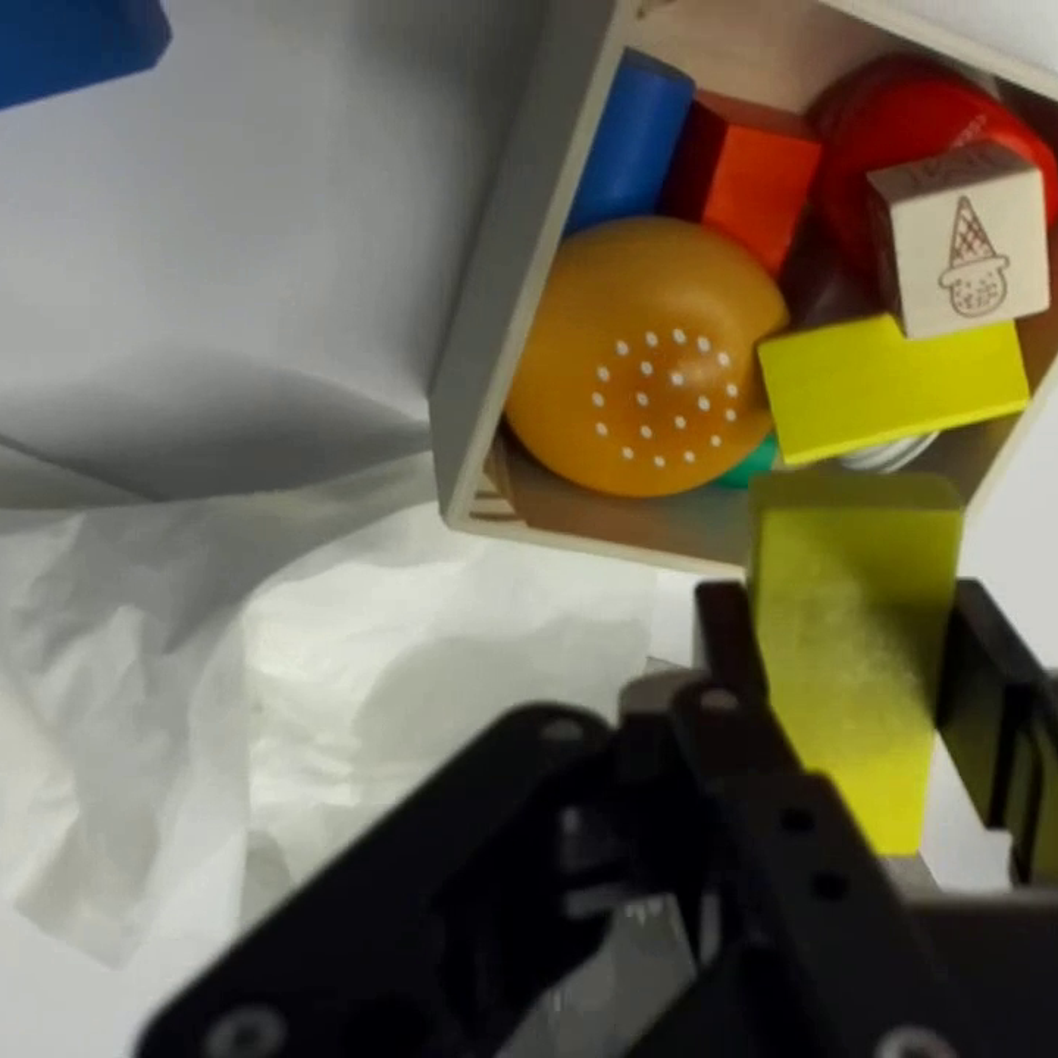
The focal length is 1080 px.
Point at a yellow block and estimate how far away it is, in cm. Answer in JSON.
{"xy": [869, 387], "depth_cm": 25.0}
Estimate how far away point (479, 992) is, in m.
0.10
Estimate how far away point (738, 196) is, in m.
0.25
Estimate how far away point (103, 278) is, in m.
0.26
